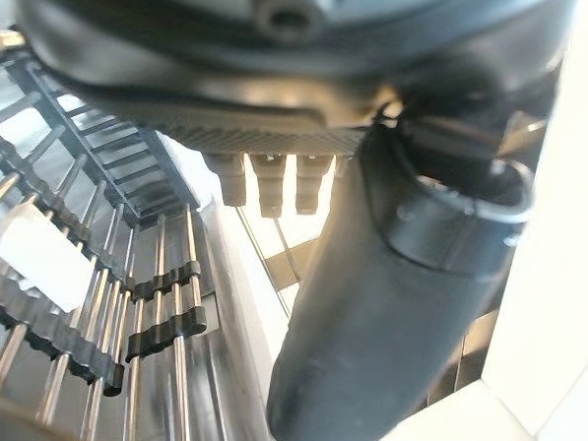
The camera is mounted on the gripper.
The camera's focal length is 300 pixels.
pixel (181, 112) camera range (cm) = 6.4
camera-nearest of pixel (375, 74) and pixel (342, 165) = pixel (375, 74)
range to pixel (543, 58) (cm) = 5.1
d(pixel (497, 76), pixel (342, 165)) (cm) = 4.7
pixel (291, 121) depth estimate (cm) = 6.3
